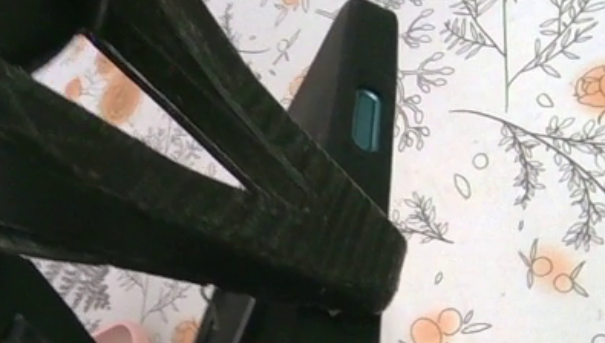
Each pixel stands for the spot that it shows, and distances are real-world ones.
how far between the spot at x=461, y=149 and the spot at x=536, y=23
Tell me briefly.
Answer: It's about 55 millimeters.
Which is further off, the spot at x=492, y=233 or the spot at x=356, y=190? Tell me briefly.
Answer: My answer is the spot at x=492, y=233.
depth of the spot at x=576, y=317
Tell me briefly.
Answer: 230 millimeters from the camera.
